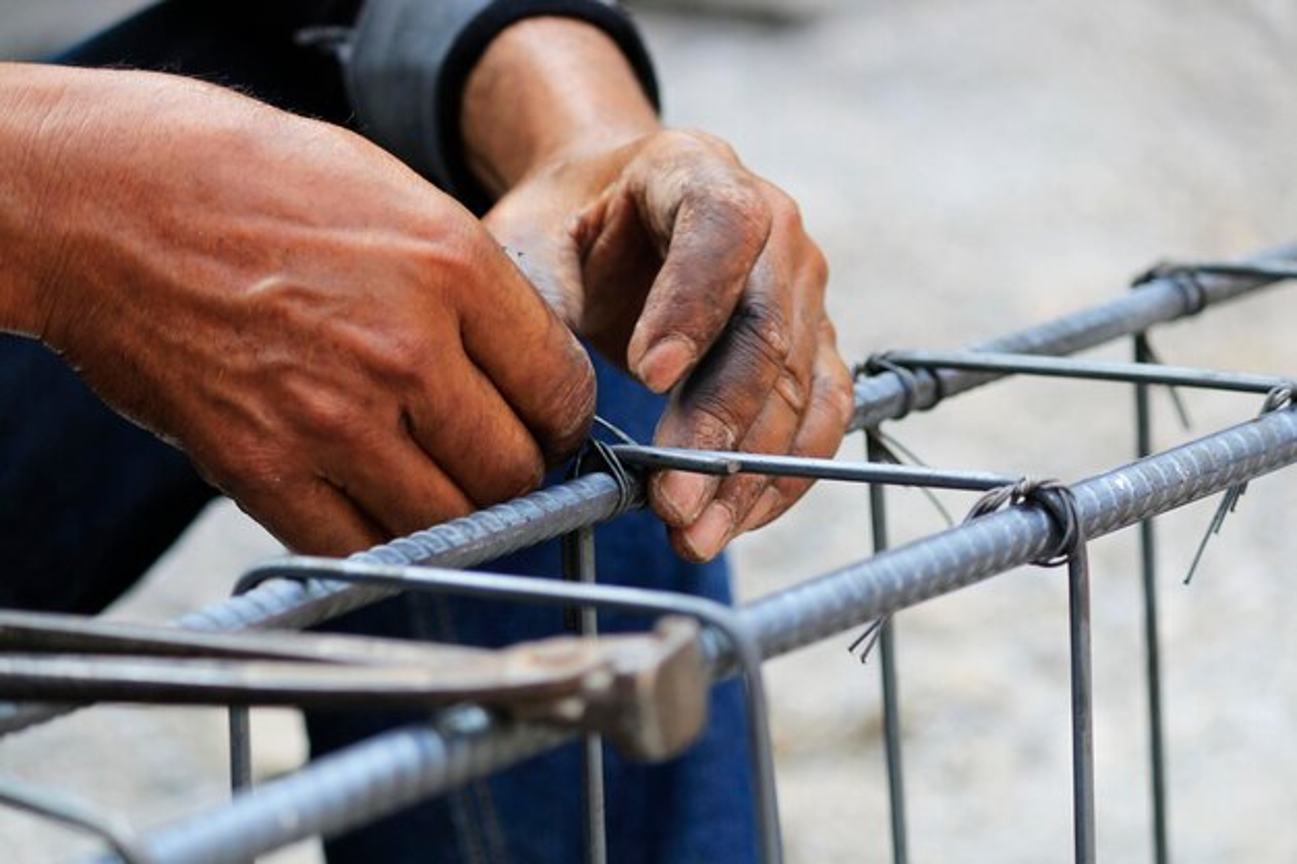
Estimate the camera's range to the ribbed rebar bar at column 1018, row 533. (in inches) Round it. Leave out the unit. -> 36
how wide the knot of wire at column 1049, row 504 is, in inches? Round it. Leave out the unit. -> 1
